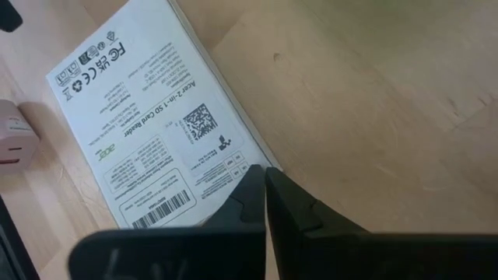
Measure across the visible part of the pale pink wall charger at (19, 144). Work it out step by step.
Real size ≈ 4.3 cm
Edges: (19, 112), (19, 171)
Size in pixels = 171 − 112 = 59 px
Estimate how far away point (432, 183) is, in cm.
9.1
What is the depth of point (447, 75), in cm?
8.7
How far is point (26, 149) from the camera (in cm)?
17.6
